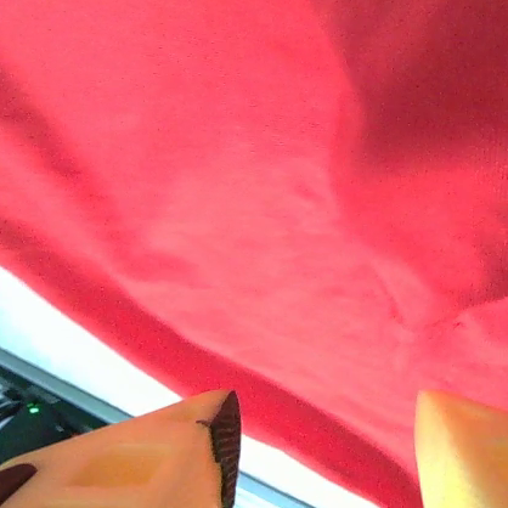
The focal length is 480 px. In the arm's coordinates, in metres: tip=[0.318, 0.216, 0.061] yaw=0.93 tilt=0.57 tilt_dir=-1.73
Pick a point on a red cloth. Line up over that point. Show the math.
Red cloth: pixel (148, 97)
Where the gripper would land: (416, 265)
Error right in the image: about -0.087 m
Error up in the image: about 0.028 m
Image right, in the arm's axes = (cos(yaw), sin(yaw)) = (cos(0.93), sin(0.93)) = (0.598, 0.802)
Image up, in the arm's axes = (-sin(yaw), cos(yaw)) = (-0.802, 0.598)
Move = error right * image right + error up * image up = -0.087 * (0.598, 0.802) + 0.028 * (-0.802, 0.598) = (-0.074, -0.053) m
Target = tip + move = (0.318, 0.216) + (-0.074, -0.053) = (0.244, 0.163) m
Length of the move = sqrt((-0.074)^2 + (-0.053)^2) = 0.091 m
Lined up to begin with (within 0.02 m)? 0.091 >= 0.02, so no
